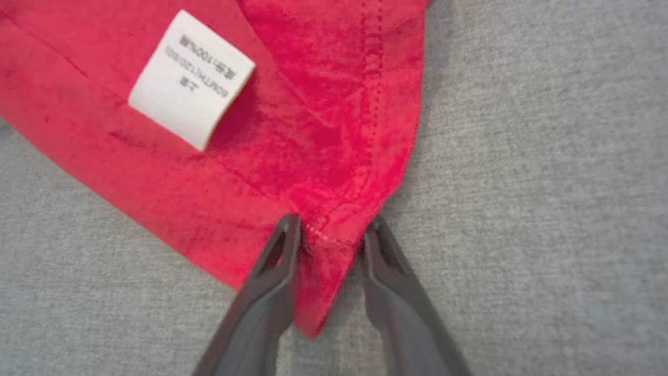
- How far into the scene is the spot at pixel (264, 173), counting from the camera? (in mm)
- 109 mm.
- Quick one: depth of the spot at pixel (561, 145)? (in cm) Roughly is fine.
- 9 cm.
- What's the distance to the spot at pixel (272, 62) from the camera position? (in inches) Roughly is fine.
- 4 in.
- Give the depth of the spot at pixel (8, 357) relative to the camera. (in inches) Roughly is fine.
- 5 in.
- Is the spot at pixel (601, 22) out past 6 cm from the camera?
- Yes.
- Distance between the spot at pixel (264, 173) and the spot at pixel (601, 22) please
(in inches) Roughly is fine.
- 4 in.
